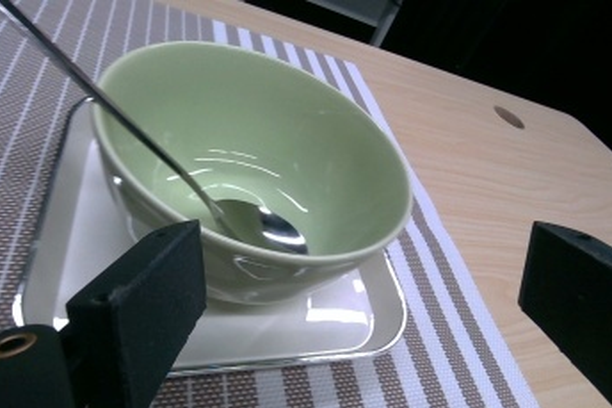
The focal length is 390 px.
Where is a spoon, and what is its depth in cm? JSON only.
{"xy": [257, 220], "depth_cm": 17.8}
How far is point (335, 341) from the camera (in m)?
0.17
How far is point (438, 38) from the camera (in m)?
2.44
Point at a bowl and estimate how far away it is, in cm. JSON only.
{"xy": [280, 146], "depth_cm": 20.4}
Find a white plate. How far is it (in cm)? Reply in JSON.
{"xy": [338, 325], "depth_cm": 18.2}
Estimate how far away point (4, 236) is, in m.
0.15
